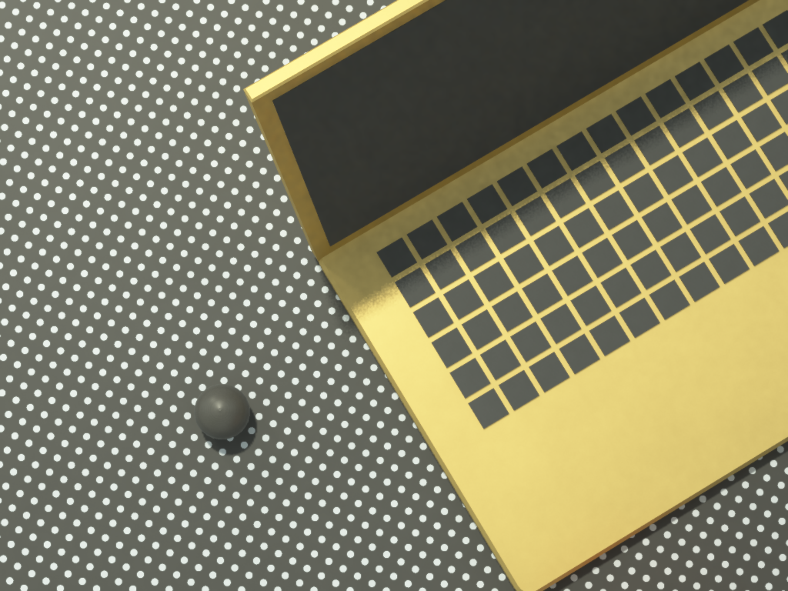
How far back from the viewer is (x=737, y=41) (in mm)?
1066

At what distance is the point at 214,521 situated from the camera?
1.039 meters

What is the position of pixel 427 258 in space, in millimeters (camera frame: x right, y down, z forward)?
(18, -20, 1048)

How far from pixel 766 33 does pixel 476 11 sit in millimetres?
233

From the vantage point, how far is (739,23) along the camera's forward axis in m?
1.069

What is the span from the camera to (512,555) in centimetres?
102.6

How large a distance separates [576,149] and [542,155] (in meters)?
0.019

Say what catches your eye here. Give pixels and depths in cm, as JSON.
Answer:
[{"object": "ball", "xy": [222, 412], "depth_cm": 101.8}]

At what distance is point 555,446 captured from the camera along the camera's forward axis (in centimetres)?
103.5

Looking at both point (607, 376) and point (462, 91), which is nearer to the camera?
point (462, 91)

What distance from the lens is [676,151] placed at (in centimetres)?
105.8

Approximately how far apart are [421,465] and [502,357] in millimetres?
73

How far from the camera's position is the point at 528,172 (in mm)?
1056

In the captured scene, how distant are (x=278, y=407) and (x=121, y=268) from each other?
0.376 feet

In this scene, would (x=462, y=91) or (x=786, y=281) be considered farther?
(x=786, y=281)

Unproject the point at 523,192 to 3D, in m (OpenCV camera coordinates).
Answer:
(0.070, -0.056, 1.053)

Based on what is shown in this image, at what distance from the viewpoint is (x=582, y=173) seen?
3.461 ft

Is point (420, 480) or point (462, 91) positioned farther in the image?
point (420, 480)
